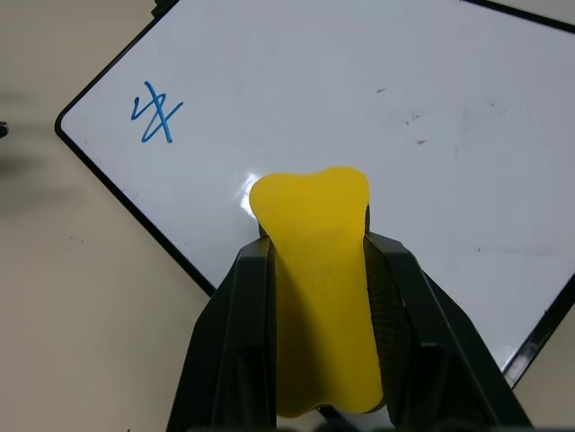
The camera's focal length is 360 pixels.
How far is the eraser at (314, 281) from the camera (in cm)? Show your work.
True size ≈ 6.3 cm
Edge pixels: (307, 174), (322, 404)
Size in the image = sqrt((322 - 307)^2 + (404 - 174)^2) = 230 px
Depth = focal length * true size / size in the image = 360 * 6.3 / 230 = 9.9 cm
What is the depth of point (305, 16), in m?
0.211
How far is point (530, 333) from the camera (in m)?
0.126
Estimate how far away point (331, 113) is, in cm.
18.3
